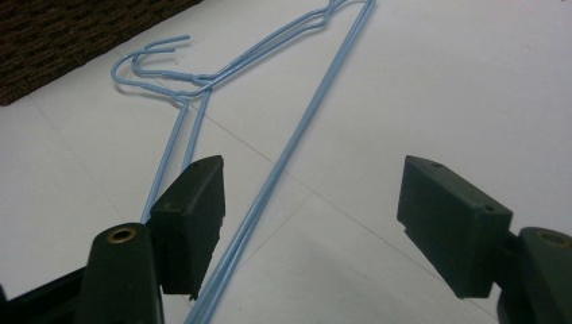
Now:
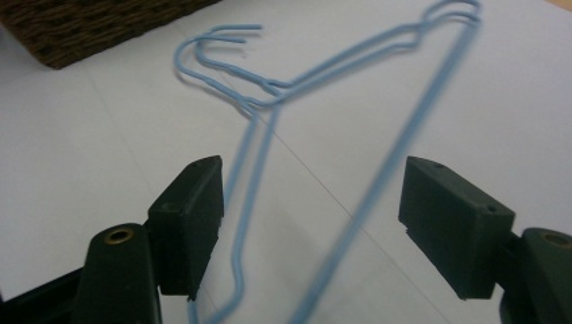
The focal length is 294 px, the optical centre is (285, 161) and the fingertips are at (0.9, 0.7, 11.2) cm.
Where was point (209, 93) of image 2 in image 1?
[146, 96]
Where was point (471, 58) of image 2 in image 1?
[372, 26]
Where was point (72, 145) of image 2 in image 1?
[21, 161]
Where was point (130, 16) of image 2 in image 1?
[69, 48]
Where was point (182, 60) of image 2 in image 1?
[120, 74]
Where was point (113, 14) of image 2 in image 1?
[53, 47]
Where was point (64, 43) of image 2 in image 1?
[8, 80]
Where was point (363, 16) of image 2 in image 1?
[278, 12]
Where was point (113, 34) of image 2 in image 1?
[56, 66]
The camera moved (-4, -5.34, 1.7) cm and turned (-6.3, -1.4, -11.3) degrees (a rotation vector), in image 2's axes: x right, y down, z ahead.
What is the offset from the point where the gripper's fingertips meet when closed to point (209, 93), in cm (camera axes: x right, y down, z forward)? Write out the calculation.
Match in image 1: (146, 96)
Lens distortion: small
Without the rotation = (146, 96) rotated by (6.3, 1.4, 11.3) degrees = (169, 36)
Parallax in y = 36 - 93 = -57 px
Pixels from centre = 36 - 161 = -125 px
Depth = (focal length × move down - pixels from centre × move ahead) / parallax = (294 × (-5.34) - (-125) × 1.7) / (-57) = (-1569.96 - (-212.5)) / (-57) = -1357.46 / (-57) = 23.8 cm
Right of the camera = (x - centre x) × depth / focal length = (209 - 285) × 23.8 / 294 = -6.2 cm
Down from the camera = (y - centre y) × depth / focal length = (93 - 161) × 23.8 / 294 = -5.5 cm
Offset = (right, down, depth) - fingertips = (-6.2, -5.5, 23.8) - (0.9, 0.7, 11.2) = (-7.1, -6.2, 12.6) cm
Would the fingertips close on that exact spot? no
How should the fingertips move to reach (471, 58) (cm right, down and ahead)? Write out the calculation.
Match in image 1: (372, 26)
Lens distortion: small
Without the rotation = (372, 26) rotated by (6.3, 1.4, 11.3) degrees = (415, 6)
Parallax in x = 415 - 471 = -56 px
Pixels from centre = 415 - 285 = 130 px
Depth = (focal length × move right - pixels from centre × move ahead) / parallax = (294 × (-4) - 130 × 1.7) / (-56) = (-1176 - 221) / (-56) = -1397 / (-56) = 24.9 cm
Right of the camera ≈ 15.9 cm
Down from the camera ≈ -8.8 cm
Offset = (right, down, depth) - fingertips = (15.9, -8.8, 24.9) - (0.9, 0.7, 11.2) = (15.0, -9.5, 13.7) cm
Would the fingertips close on that exact spot? no
